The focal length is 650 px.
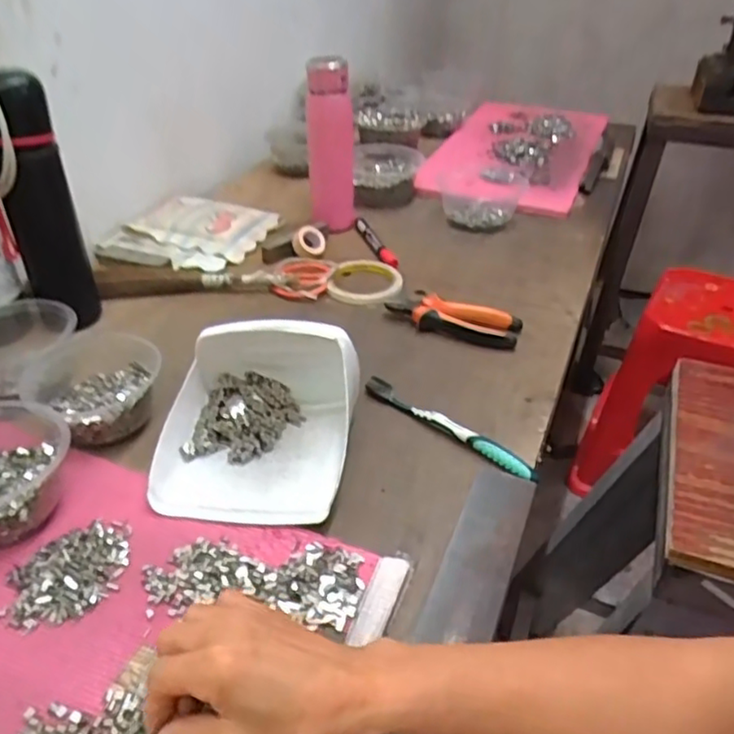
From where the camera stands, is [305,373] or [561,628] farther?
[561,628]

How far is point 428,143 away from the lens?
4.189ft

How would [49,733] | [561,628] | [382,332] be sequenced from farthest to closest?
1. [561,628]
2. [382,332]
3. [49,733]

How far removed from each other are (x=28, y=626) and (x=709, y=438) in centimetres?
60.6

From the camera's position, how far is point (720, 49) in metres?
1.56

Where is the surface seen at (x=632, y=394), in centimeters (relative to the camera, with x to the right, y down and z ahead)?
(55.4, 5.7, 134.9)

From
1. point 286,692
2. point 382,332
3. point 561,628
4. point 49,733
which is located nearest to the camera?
point 286,692

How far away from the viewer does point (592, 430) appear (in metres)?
1.41

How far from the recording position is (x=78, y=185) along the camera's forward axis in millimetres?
905

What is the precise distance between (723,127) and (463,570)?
1.31 m

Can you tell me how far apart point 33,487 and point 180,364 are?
0.22 m

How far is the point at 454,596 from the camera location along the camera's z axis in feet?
1.48

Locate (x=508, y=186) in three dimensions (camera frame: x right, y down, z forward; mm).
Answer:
(223, -283, 1014)

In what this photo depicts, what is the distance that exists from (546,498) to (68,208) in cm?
113.1

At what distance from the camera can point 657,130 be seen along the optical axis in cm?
140.7

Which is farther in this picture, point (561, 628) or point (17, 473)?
point (561, 628)

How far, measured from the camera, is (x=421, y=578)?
0.46 m

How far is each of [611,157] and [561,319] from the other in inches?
23.43

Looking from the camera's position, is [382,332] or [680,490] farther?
[382,332]

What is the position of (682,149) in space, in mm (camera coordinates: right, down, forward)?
(695, -480, 1426)

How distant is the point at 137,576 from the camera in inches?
17.59

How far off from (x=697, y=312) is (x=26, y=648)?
1259 mm

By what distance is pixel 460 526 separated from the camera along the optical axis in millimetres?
490
